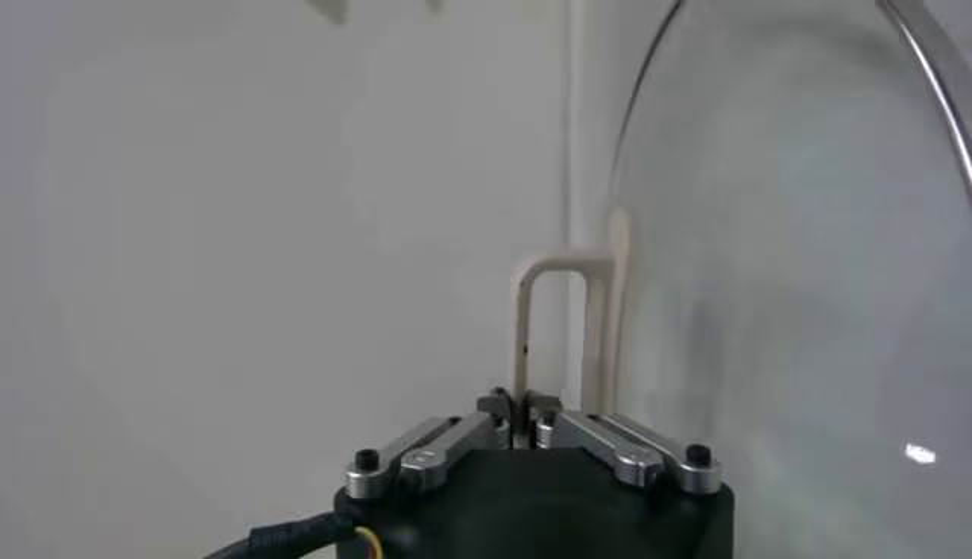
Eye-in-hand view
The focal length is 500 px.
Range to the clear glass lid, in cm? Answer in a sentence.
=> Relative to the camera, the clear glass lid sits at a depth of 16.2 centimetres.
